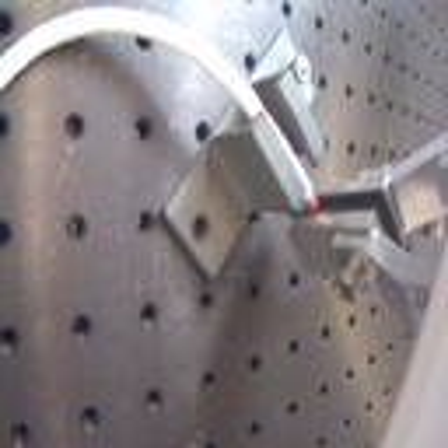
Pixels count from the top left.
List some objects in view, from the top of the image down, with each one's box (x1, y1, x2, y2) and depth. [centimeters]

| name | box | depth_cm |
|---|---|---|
| white cable | [0, 7, 315, 200] | 9.8 |
| metal angle bracket | [164, 32, 326, 276] | 13.0 |

